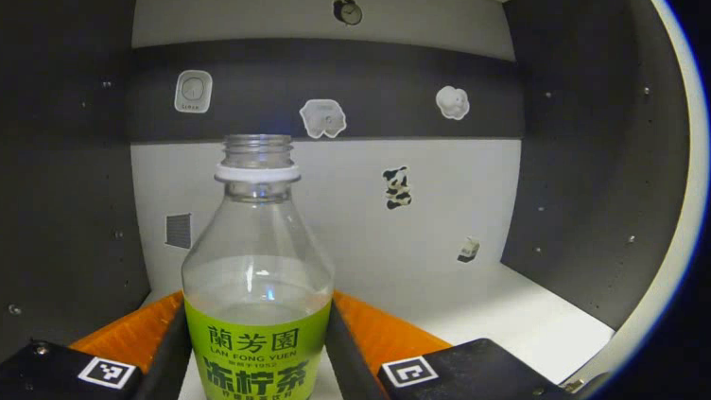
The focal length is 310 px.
Q1. Depth check: is the point at (131, 141) in front of the point at (510, 167) from the camera's point of view? Answer yes or no.
A1. yes

Q2. Please tell me the depth of the point at (469, 157) as seen from the camera. Use inches. Leave out the unit.
A2. 13.6

Q3. I'm trying to tell which is farther from the camera, the point at (217, 315) or the point at (105, 32).
A3. point at (105, 32)

Q4. Tell me which of the point at (417, 97) and the point at (133, 218) is more distant from the lens.
A4. point at (417, 97)

Q5. Straight-line distance, the point at (133, 218) to the point at (217, 315) in inches? Leave out the unit.
A5. 9.0

Q6. Distance between the point at (510, 167) and the point at (417, 97) please
Use inches. Leave out the unit.
A6. 7.0

